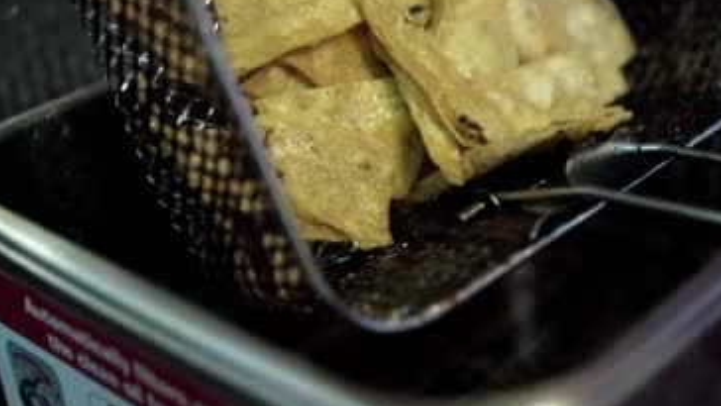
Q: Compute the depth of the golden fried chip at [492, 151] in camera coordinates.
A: The camera is 64.6 centimeters from the golden fried chip at [492, 151].
